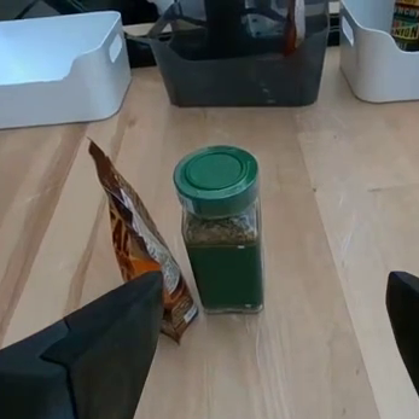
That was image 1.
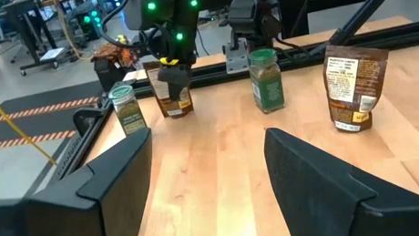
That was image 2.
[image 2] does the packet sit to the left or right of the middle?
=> Right.
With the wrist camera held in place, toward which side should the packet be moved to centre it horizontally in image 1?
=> Right.
